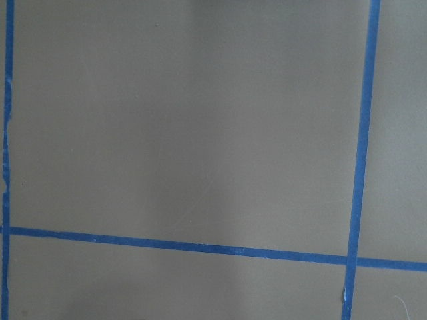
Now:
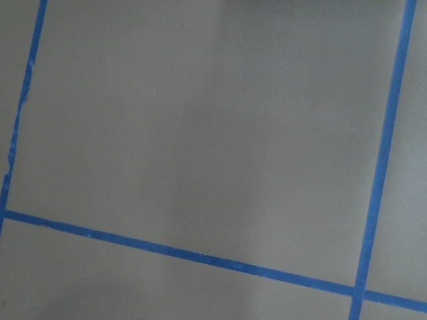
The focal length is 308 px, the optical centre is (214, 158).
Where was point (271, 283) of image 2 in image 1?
[271, 262]
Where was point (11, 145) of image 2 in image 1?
[4, 164]
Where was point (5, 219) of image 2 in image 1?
[11, 235]
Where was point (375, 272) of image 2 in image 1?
[365, 240]
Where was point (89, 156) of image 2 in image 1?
[83, 165]
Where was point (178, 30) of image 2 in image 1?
[152, 30]
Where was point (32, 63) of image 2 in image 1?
[10, 79]
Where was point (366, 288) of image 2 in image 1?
[358, 255]
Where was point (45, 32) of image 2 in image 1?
[18, 46]
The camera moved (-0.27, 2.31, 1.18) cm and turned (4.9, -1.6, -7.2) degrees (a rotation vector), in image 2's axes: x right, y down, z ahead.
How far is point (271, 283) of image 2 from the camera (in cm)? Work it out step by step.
In image 1: (271, 262)
Lens distortion: small
Without the rotation = (271, 262) rotated by (-4.9, 1.6, 7.2) degrees = (266, 300)
Disparity in y = 300 - 283 = 17 px
Pixels from centre = 300 - 158 = 142 px
Depth = (focal length × move down - pixels from centre × move ahead) / disparity = (308 × 2.31 - 142 × 1.18) / 17 = (711.48 - 167.56) / 17 = 543.92 / 17 = 32.0 cm
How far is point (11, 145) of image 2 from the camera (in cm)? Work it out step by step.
In image 1: (4, 164)
Lens distortion: small
Without the rotation = (4, 164) rotated by (-4.9, 1.6, 7.2) degrees = (15, 165)
Disparity in y = 165 - 145 = 20 px
Pixels from centre = 165 - 158 = 7 px
Depth = (focal length × move down - pixels from centre × move ahead) / disparity = (308 × 2.31 - 7 × 1.18) / 20 = (711.48 - 8.26) / 20 = 703.22 / 20 = 35.2 cm
